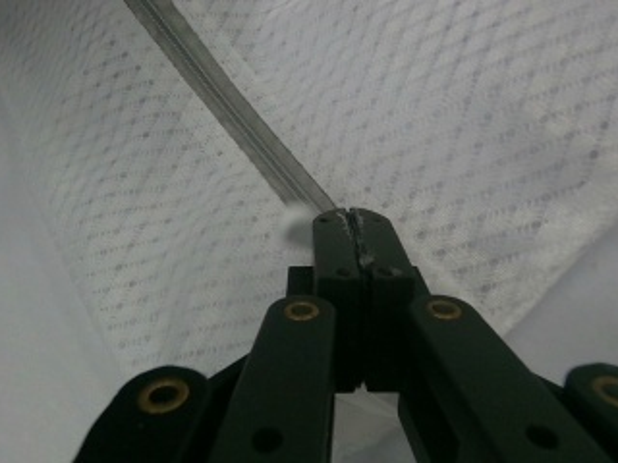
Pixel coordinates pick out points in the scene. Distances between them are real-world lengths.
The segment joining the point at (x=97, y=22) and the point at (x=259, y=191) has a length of 11.3 cm.
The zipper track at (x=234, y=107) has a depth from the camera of 14.9 cm.
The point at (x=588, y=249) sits 10.0 cm from the camera.
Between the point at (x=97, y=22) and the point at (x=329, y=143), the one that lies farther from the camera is the point at (x=97, y=22).
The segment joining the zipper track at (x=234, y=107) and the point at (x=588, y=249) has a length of 11.7 cm.
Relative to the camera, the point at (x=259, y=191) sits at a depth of 13.5 cm.
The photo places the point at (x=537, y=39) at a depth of 11.9 cm.
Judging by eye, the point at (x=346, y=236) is 8.7 cm from the camera.
